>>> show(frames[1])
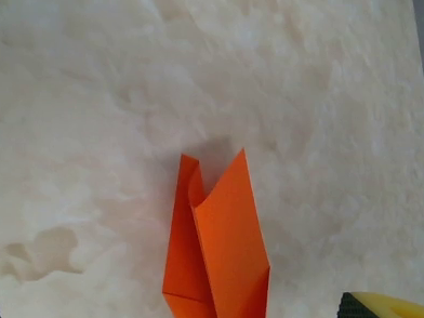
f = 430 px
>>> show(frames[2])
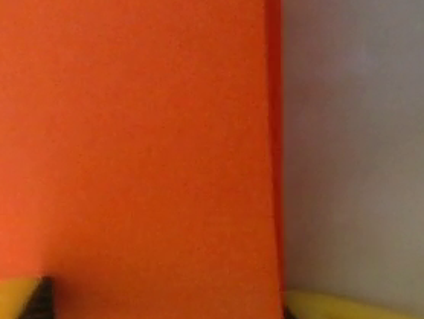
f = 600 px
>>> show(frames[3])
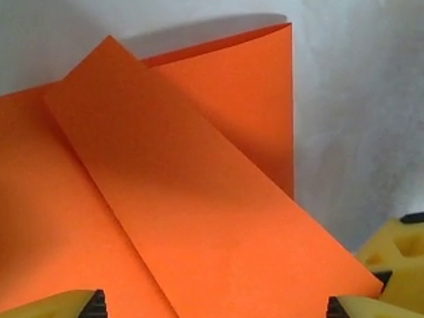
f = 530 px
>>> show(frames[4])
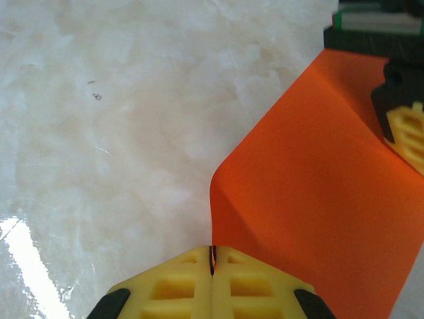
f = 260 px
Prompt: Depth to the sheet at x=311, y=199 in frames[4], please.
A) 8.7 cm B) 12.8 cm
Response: B) 12.8 cm

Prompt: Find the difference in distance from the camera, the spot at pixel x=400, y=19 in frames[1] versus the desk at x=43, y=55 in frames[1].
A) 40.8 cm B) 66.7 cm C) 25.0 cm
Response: A) 40.8 cm

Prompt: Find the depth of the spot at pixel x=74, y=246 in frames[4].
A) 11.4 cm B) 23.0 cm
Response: A) 11.4 cm

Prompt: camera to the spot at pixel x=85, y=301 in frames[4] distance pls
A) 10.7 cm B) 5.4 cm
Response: A) 10.7 cm

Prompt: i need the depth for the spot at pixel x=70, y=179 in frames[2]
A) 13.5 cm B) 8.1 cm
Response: B) 8.1 cm

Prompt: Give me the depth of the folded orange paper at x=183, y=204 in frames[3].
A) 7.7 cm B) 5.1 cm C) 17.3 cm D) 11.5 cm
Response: D) 11.5 cm

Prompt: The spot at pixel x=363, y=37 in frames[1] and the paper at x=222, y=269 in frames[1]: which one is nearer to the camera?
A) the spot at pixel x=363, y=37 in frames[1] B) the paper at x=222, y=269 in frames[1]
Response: B) the paper at x=222, y=269 in frames[1]

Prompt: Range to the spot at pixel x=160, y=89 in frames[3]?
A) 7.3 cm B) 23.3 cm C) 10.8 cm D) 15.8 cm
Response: C) 10.8 cm

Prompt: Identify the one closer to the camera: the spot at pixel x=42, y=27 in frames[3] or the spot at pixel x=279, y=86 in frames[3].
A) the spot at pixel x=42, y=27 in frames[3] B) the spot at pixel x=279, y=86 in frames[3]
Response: A) the spot at pixel x=42, y=27 in frames[3]

